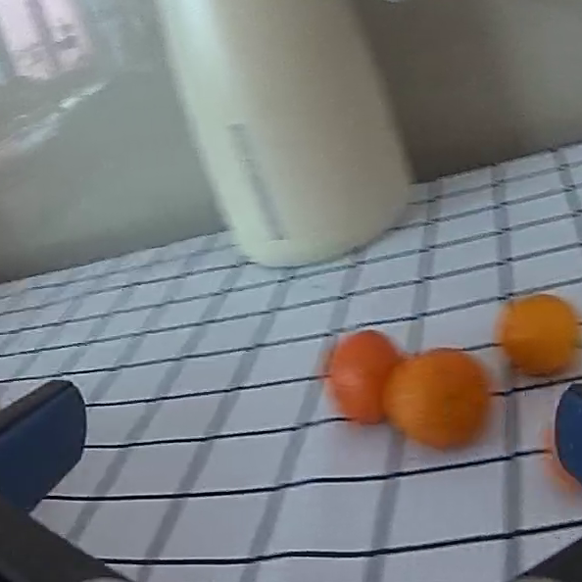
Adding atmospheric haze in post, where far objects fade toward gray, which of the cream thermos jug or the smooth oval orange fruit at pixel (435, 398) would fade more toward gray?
the cream thermos jug
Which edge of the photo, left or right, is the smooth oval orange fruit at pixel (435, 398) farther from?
left
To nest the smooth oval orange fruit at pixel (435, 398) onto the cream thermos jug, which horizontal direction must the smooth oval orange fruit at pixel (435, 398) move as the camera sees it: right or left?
left
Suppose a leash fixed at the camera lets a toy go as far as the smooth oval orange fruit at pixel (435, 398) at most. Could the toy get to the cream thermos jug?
no
